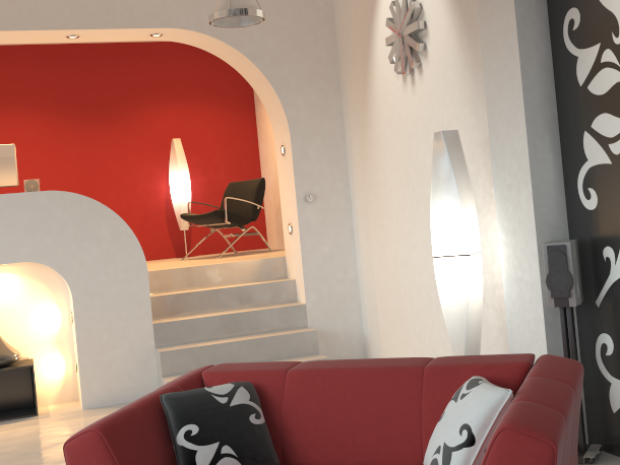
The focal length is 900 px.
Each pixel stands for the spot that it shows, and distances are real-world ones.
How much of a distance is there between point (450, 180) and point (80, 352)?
3554 mm

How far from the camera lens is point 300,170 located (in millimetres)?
7762

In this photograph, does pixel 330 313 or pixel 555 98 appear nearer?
pixel 555 98

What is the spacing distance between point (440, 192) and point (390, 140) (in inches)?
71.6

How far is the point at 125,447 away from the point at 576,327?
2548 millimetres

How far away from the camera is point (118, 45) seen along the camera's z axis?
10262 millimetres

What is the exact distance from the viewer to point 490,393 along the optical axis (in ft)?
10.2

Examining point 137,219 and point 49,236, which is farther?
point 137,219

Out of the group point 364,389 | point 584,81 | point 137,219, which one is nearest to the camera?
point 364,389

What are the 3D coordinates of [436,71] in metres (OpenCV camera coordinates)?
(0.86, -1.09, 6.06)

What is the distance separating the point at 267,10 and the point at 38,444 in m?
3.93

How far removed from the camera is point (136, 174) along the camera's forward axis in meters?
10.3

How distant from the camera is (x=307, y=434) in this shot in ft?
12.0

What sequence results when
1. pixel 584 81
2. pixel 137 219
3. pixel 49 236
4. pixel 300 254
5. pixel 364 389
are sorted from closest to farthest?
pixel 364 389, pixel 584 81, pixel 49 236, pixel 300 254, pixel 137 219

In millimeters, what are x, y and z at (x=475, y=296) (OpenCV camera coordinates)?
(953, 372, 5177)

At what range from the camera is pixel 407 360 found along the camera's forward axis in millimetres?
3696

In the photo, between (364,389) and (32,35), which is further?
(32,35)

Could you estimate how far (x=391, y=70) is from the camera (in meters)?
6.78

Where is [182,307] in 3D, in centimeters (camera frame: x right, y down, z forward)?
(-107, 63, 770)

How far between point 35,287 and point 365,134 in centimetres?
300

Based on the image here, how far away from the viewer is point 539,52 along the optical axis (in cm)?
471

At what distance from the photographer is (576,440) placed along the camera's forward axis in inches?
134

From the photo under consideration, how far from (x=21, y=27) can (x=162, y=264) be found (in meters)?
2.84
